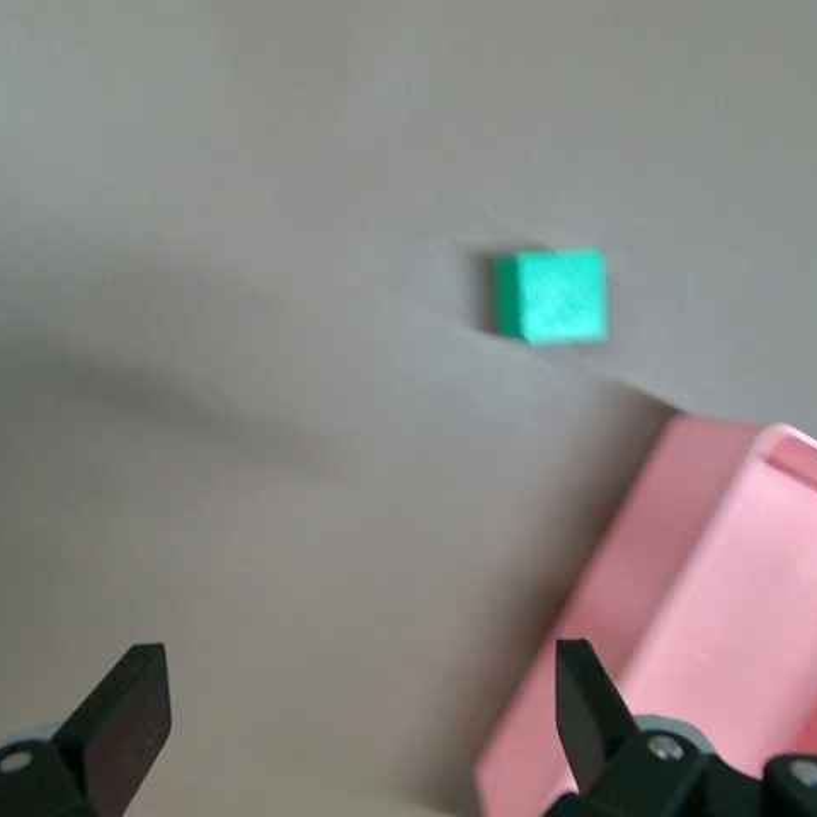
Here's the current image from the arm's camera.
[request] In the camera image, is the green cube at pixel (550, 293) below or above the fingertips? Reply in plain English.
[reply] The green cube at pixel (550, 293) appears above the fingertips in the camera image.
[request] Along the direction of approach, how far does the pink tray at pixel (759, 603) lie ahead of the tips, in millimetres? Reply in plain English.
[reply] The remaining forward travel before the fingers are even with the pink tray at pixel (759, 603) is 300 mm.
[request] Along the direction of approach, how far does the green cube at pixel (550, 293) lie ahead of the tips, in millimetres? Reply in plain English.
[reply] The remaining forward travel before the fingers are even with the green cube at pixel (550, 293) is 214 mm.
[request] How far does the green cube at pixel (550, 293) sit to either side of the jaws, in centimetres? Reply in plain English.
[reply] Measured left/right from the fingertips, the green cube at pixel (550, 293) sits 9 cm right.
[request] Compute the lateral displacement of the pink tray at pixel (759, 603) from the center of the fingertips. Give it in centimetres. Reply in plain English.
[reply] Measured left/right from the fingertips, the pink tray at pixel (759, 603) sits 27 cm right.
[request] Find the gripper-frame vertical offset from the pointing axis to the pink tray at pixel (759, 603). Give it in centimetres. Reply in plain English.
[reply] The up/down move of the end effector in its own frame that lines it up with the pink tray at pixel (759, 603) is 12 cm down.
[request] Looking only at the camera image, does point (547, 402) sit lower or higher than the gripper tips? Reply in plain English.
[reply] Point (547, 402) is higher in the camera image.
